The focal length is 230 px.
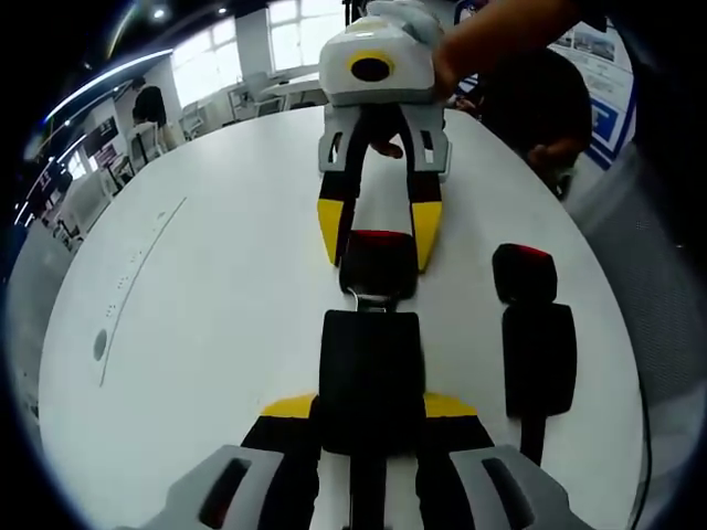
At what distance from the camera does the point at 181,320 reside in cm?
15.4

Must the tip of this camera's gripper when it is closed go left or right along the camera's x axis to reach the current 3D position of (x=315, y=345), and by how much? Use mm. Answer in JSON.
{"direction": "left", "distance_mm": 35}

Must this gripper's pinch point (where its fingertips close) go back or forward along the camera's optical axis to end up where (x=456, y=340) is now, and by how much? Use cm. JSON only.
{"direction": "forward", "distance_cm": 2.7}

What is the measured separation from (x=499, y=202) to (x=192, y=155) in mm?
661

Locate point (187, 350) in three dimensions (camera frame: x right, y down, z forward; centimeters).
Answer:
(-13.9, 5.3, 14.0)

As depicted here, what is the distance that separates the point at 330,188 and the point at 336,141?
0.04 meters

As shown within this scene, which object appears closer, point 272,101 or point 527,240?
point 527,240

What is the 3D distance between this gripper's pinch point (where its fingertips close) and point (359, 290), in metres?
0.06

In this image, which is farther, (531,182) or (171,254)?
(531,182)

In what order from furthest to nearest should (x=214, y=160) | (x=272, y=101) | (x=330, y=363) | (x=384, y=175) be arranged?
(x=272, y=101) → (x=214, y=160) → (x=384, y=175) → (x=330, y=363)

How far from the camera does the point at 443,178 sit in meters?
0.15

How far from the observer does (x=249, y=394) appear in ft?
0.41

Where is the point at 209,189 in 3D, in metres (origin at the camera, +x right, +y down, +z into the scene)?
(-0.232, -0.140, 0.274)

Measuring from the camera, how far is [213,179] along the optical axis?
291 mm

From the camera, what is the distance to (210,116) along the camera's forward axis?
2.83 m

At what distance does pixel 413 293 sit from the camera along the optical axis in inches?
6.42

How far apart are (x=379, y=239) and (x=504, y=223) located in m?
0.15

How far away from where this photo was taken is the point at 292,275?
176 millimetres

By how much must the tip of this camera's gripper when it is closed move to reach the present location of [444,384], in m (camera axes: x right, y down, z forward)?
(0.045, 0.003, 0.011)

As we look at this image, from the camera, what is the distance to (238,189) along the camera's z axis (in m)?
0.26

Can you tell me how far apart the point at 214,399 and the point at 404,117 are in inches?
9.56

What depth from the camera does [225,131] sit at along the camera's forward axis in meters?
0.48

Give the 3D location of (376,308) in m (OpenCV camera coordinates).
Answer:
(0.008, 0.016, 0.147)

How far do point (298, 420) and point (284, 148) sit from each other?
0.39 m

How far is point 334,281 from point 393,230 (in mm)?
72

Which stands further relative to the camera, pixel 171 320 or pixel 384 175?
pixel 384 175

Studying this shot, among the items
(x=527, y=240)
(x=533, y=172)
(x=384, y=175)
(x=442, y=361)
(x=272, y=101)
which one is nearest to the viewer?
(x=442, y=361)
